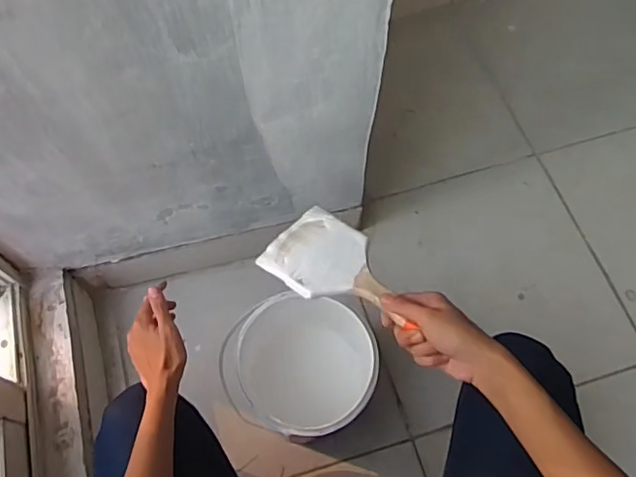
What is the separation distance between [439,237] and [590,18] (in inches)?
23.90

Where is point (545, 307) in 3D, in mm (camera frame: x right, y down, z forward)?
(370, 113, 942)

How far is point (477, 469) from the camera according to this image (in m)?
0.657

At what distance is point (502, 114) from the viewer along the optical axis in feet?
3.560

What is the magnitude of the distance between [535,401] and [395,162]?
633 millimetres

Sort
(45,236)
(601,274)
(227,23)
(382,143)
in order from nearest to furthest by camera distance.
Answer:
1. (227,23)
2. (45,236)
3. (601,274)
4. (382,143)

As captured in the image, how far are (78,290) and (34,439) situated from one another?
228 mm

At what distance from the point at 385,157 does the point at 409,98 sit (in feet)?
0.447

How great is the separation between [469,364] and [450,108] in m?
0.679

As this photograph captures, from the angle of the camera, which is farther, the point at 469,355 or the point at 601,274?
the point at 601,274

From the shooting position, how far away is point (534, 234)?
98.0 centimetres

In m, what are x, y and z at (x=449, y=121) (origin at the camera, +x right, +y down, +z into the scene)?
(0.248, -0.221, 1.084)

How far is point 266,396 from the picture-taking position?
0.830m

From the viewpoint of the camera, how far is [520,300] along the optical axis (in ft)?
3.104

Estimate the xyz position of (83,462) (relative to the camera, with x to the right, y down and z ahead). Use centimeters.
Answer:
(-30.2, 28.9, 71.8)

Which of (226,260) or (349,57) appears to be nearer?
(349,57)

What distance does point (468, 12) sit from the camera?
1179 millimetres

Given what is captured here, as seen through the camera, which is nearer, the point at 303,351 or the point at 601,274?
the point at 303,351

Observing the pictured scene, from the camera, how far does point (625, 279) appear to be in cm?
95.7

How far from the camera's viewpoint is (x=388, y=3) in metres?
0.546

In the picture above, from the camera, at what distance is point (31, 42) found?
0.476m

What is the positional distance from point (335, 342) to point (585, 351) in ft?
1.312

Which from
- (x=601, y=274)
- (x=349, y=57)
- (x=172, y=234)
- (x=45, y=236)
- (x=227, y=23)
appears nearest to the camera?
(x=227, y=23)
